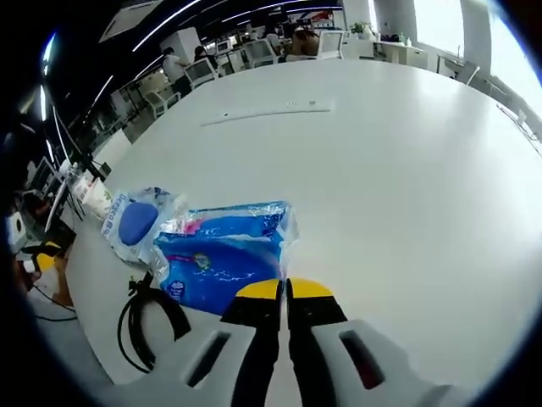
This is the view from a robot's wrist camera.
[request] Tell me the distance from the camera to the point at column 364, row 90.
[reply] 0.328 meters
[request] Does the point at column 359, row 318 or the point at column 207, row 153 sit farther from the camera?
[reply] the point at column 207, row 153
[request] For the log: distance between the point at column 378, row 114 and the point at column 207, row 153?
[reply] 0.306 meters
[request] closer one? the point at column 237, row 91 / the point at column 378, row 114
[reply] the point at column 378, row 114
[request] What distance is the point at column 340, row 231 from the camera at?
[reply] 0.153 meters
